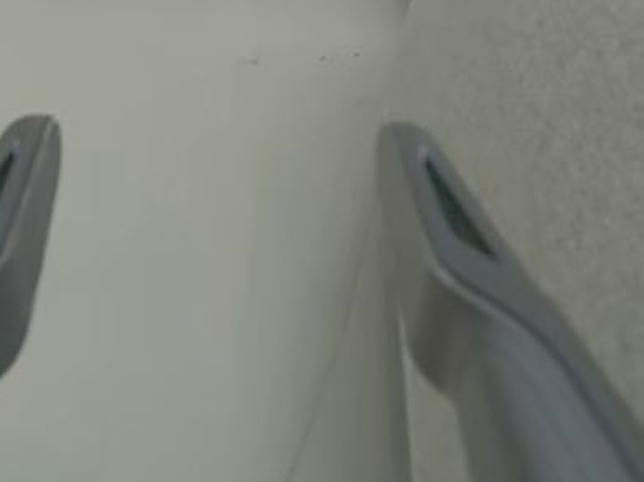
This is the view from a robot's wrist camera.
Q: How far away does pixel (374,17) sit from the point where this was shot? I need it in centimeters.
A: 61.2 centimeters.
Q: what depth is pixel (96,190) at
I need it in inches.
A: 18.7 inches.
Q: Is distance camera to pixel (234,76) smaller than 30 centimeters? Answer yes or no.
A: No.
